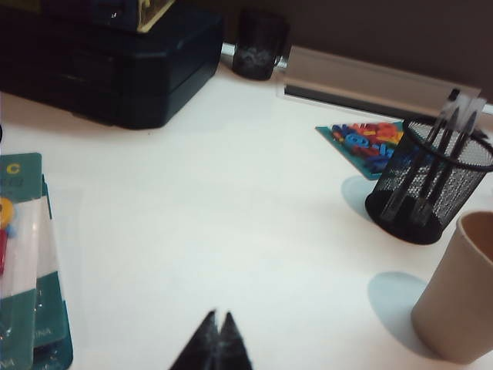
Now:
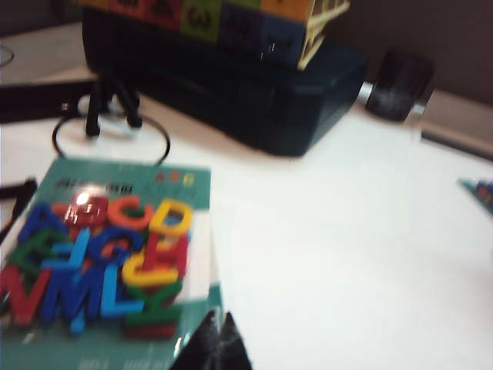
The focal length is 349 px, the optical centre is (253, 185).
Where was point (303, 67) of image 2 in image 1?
[144, 32]
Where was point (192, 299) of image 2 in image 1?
[18, 293]
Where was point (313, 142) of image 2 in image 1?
[173, 110]
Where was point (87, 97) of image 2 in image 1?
out of view
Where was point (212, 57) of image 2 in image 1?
[36, 29]
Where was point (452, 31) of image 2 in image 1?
out of view
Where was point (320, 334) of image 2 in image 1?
[176, 294]
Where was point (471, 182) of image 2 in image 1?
[326, 127]
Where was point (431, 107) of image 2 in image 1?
[292, 62]
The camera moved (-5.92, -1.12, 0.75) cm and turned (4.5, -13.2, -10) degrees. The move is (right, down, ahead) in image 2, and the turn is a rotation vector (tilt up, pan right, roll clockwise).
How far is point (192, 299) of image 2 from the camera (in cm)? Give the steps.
Match in image 1: (18, 293)
Lens distortion: small
Corrected for the turn = (18, 293) rotated by (-4.5, 13.2, 10) degrees = (102, 277)
Parallax in x = 102 − 192 = -90 px
Pixels from centre = 102 − 253 = -151 px
Depth = (focal length × move right − pixels from centre × move ahead) ÷ parallax = (349 × (-5.92) − (-151) × 0.75) ÷ (-90) = (-2066.08 − (-113.25)) ÷ (-90) = -1952.83 ÷ (-90) = 21.7 cm
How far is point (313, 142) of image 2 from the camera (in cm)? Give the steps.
Match in image 1: (173, 110)
Lens distortion: small
Corrected for the turn = (173, 110) rotated by (-4.5, 13.2, 10) degrees = (266, 134)
Parallax in x = 266 − 313 = -47 px
Pixels from centre = 266 − 253 = 13 px
Depth = (focal length × move right − pixels from centre × move ahead) ÷ parallax = (349 × (-5.92) − 13 × 0.75) ÷ (-47) = (-2066.08 − 9.75) ÷ (-47) = -2075.83 ÷ (-47) = 44.2 cm
